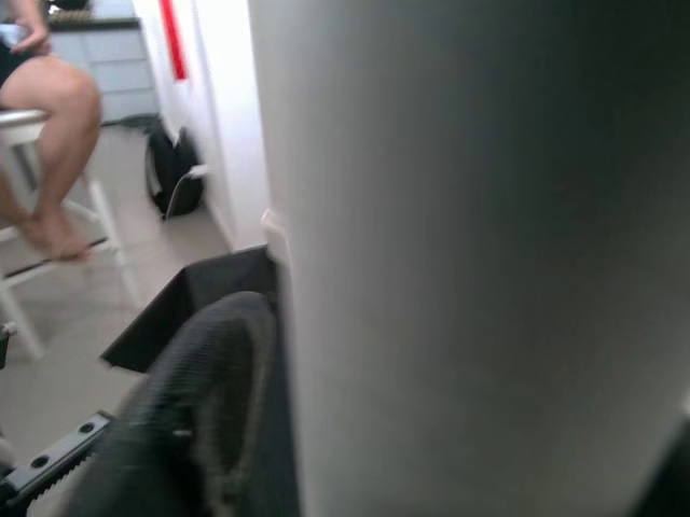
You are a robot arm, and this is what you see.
What's the camera depth reading for the spot at pixel (404, 363)?
7.3 cm
How far away does the spot at pixel (520, 172) sit from the point where this was shot?
5.6 cm
Please tell me the depth of the spot at pixel (235, 488) as seen from the camera.
6.9 cm
How much distance separates the camera from the spot at pixel (566, 327)?
6.2 cm
